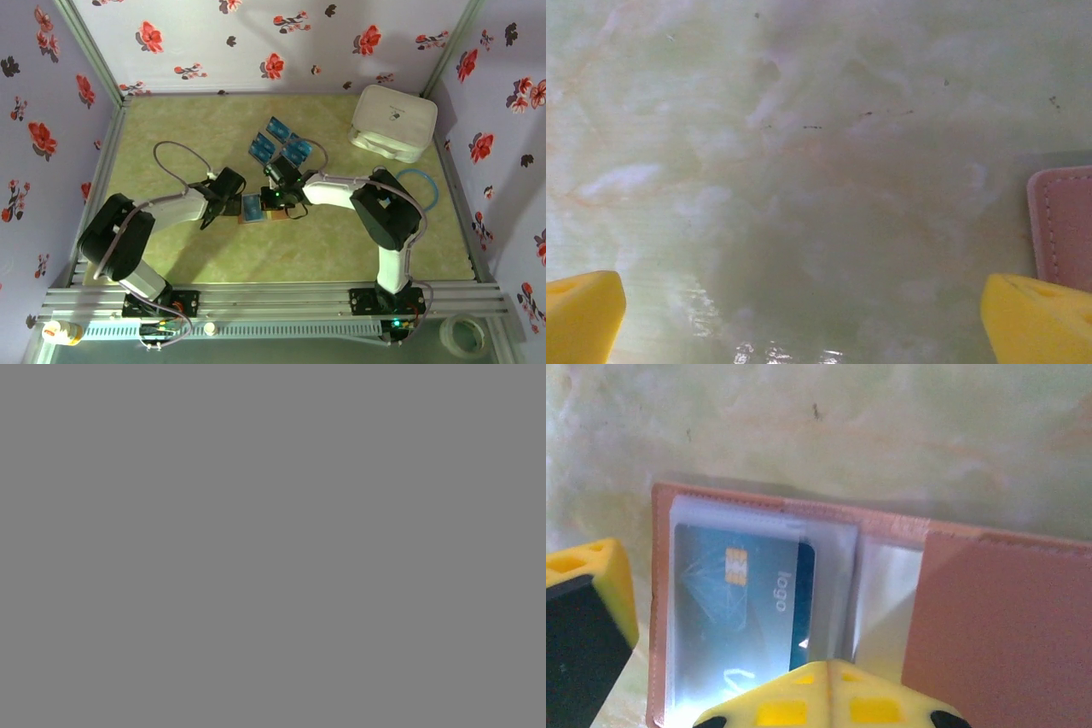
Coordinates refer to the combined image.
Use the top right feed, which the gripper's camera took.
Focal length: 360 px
Q: In the gripper's own coordinates, how far up or down is the holder at (1065, 225) from its approach axis in centimeters? Reply in plain English.
A: The vertical component of the holder at (1065, 225)'s offset from the gripper axis, in the wrist image, is 0.9 cm up.
Q: Relative to the hand, does the holder at (1065, 225) fall on the left or right? Reply in plain English.
A: The holder at (1065, 225) lies to the gripper's right.
Q: how far ahead along the gripper direction is the holder at (1065, 225)
In centimeters, please. Reply in plain English.
A: Depth-wise, along the approach, the holder at (1065, 225) lies in front of the fingers by 0.7 cm.
